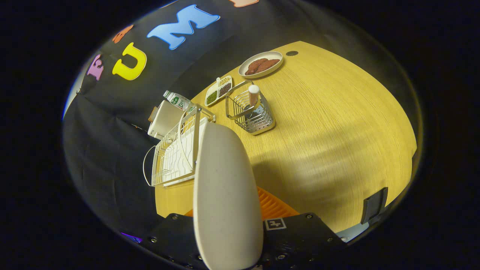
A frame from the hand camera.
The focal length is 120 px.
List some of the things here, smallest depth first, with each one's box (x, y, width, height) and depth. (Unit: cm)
brown food patty: [255, 59, 25, 14]; 36.7 cm
brown food patty: [245, 58, 23, 17]; 40.8 cm
white bowl: [238, 51, 45, 28]; 45.5 cm
white plastic bottle: [164, 90, 29, 22]; 46.7 cm
metal wire basket: [146, 104, 69, 84]; 49.2 cm
white divided tray: [205, 75, 28, 31]; 53.5 cm

